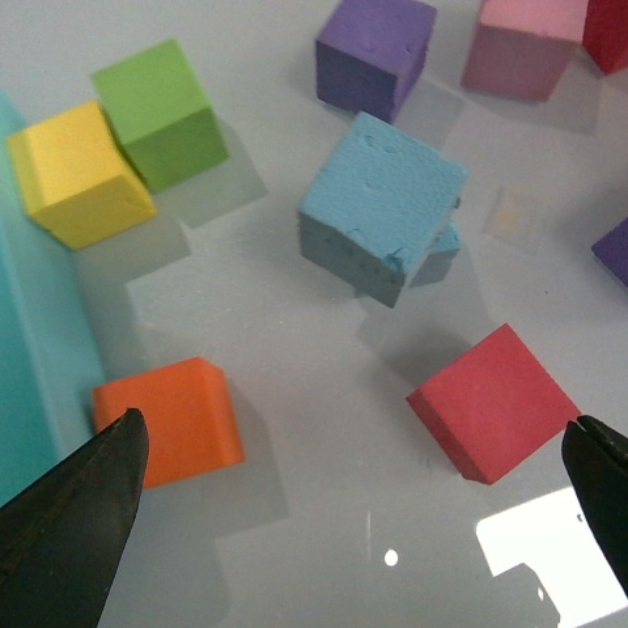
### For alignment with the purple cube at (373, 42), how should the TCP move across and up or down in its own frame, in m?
The gripper should go 0.036 metres right and 0.058 metres up.

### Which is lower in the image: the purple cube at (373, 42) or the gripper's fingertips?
The gripper's fingertips are lower in the image.

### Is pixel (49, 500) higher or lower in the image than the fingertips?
In the image, pixel (49, 500) appears lower than the fingertips.

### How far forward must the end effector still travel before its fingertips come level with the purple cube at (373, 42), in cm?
It's 29.9 centimetres.

